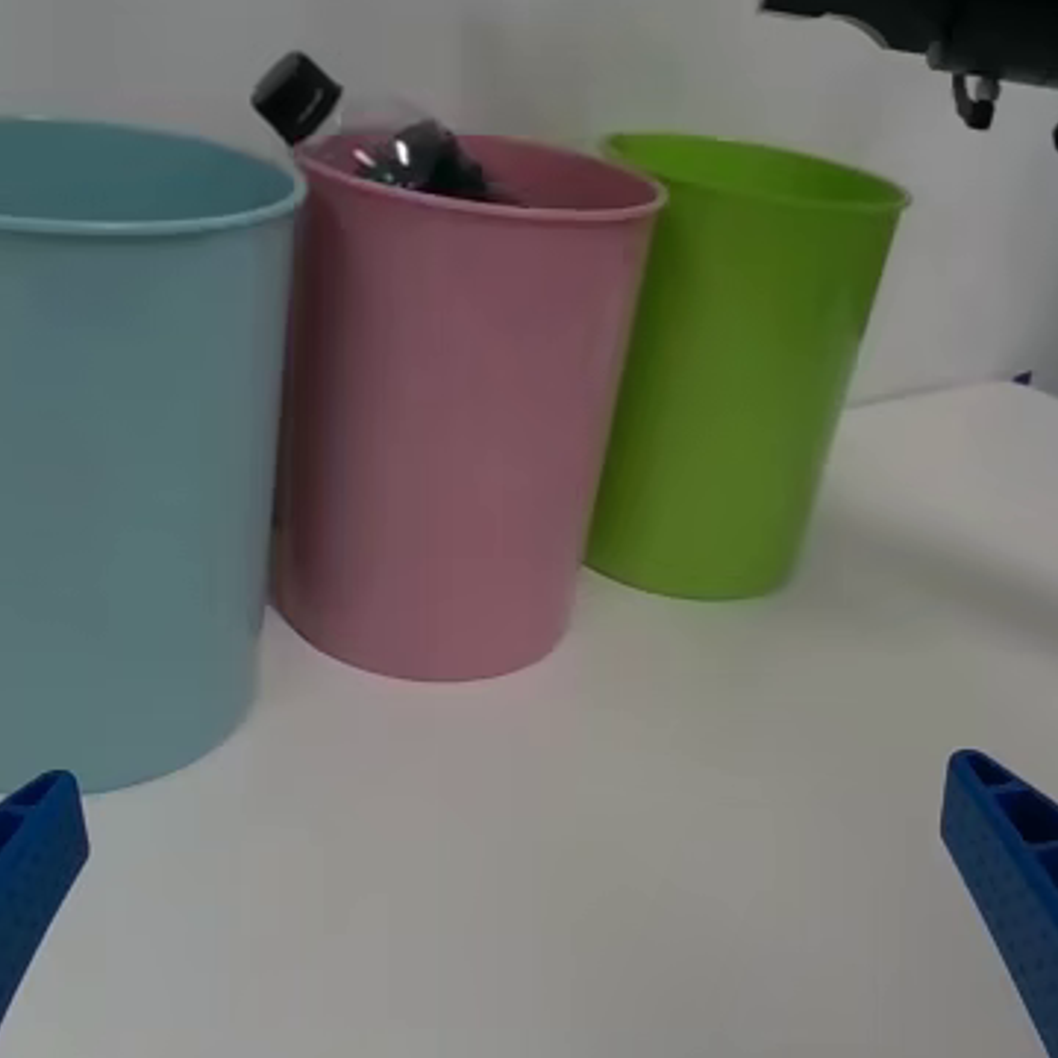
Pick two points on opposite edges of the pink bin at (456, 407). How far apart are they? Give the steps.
Actual size ≈ 25.2 cm
Opposite edges: (441, 679), (483, 137)
Size in pixels = √((483 - 441)² + (679 - 137)²) = 544 px
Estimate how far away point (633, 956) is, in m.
0.373
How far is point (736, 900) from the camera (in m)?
0.402
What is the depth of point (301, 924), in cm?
36.9
